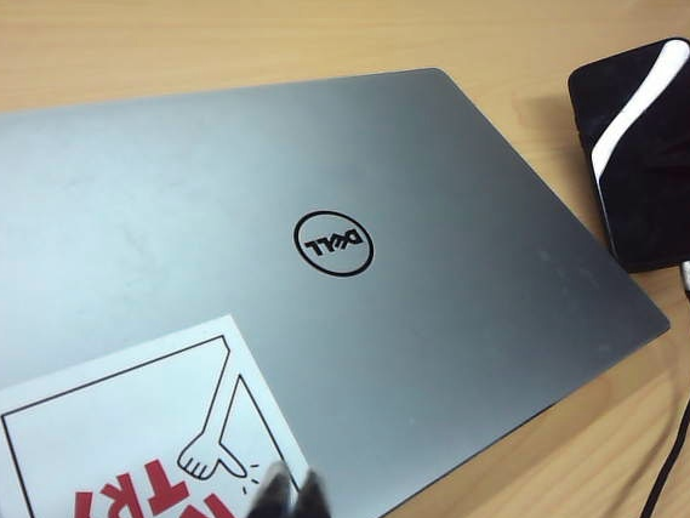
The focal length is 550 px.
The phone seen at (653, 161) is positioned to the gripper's right.
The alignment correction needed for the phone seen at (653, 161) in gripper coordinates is 0.200 metres right and 0.029 metres down.
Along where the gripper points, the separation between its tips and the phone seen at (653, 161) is 0.277 metres.
